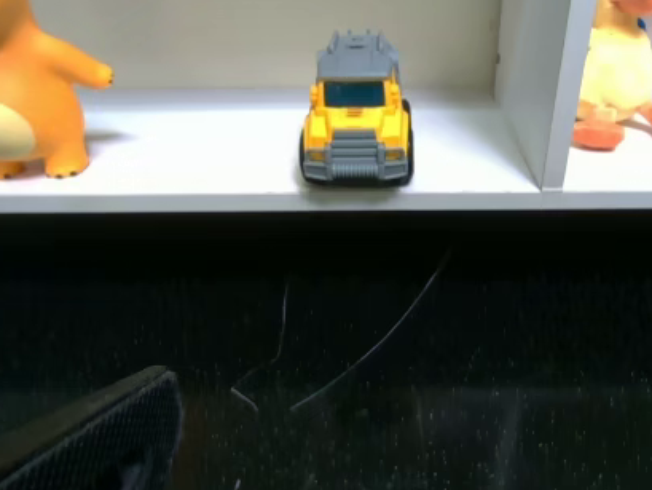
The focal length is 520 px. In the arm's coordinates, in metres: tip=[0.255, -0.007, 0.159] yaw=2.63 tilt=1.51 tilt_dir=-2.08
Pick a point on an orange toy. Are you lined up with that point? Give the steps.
Orange toy: at (5, 71)
Going straight down, the gripper lands: below the image
Offset right in the image ~ -0.222 m
Offset up in the image ~ 0.202 m
Image right, in the arm's axes = (cos(yaw), sin(yaw)) = (cos(2.63), sin(2.63)) = (-0.872, 0.490)
Image up, in the arm's axes = (-sin(yaw), cos(yaw)) = (-0.490, -0.872)
Move = offset right * image right + offset up * image up = -0.222 * (-0.872, 0.490) + 0.202 * (-0.490, -0.872) = (0.095, -0.285) m
Goal = tip + move = (0.255, -0.007) + (0.095, -0.285) = (0.350, -0.292) m
Length of the move = sqrt(0.095**2 + (-0.285)**2) = 0.300 m
Lined up (within 0.02 m)? 0.300 >= 0.02, so no
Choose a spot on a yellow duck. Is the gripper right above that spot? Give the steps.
Yellow duck: at (622, 64)
Going straight down, the gripper lands: below the image
Offset right in the image ~ 0.127 m
Offset up in the image ~ 0.295 m
Image right, in the arm's axes = (cos(yaw), sin(yaw)) = (cos(2.63), sin(2.63)) = (-0.872, 0.490)
Image up, in the arm's axes = (-sin(yaw), cos(yaw)) = (-0.490, -0.872)
Move = offset right * image right + offset up * image up = 0.127 * (-0.872, 0.490) + 0.295 * (-0.490, -0.872) = (-0.255, -0.195) m
Goal = tip + move = (0.255, -0.007) + (-0.255, -0.195) = (0.000, -0.202) m
Length of the move = sqrt((-0.255)**2 + (-0.195)**2) = 0.321 m
Lined up (within 0.02 m)? 0.321 >= 0.02, so no
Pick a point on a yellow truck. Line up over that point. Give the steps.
Yellow truck: at (356, 147)
Going straight down, the gripper lands: below the image
Offset right in the image ~ -0.035 m
Offset up in the image ~ 0.190 m
Image right, in the arm's axes = (cos(yaw), sin(yaw)) = (cos(2.63), sin(2.63)) = (-0.872, 0.490)
Image up, in the arm's axes = (-sin(yaw), cos(yaw)) = (-0.490, -0.872)
Move = offset right * image right + offset up * image up = -0.035 * (-0.872, 0.490) + 0.190 * (-0.490, -0.872) = (-0.063, -0.183) m
Goal = tip + move = (0.255, -0.007) + (-0.063, -0.183) = (0.192, -0.190) m
Length of the move = sqrt((-0.063)**2 + (-0.183)**2) = 0.194 m
Lined up before moving (within 0.02 m)? 0.194 >= 0.02, so no
